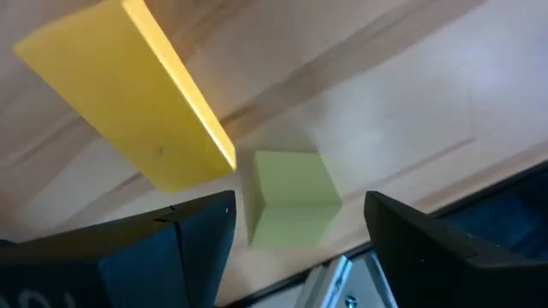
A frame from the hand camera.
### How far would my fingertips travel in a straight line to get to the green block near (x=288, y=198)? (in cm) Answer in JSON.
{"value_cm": 1.8}

